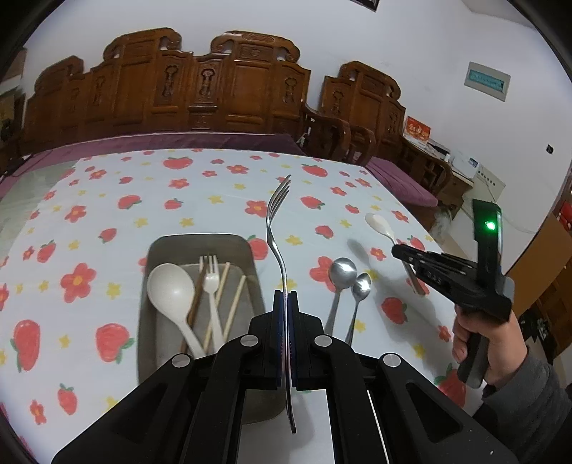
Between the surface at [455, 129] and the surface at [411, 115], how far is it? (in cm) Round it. 60cm
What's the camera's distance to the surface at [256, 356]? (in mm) 74mm
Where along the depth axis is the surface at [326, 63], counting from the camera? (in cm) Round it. 103cm
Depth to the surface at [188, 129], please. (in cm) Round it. 103cm
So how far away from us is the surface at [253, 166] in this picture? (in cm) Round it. 55cm
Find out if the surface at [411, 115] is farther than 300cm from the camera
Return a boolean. False
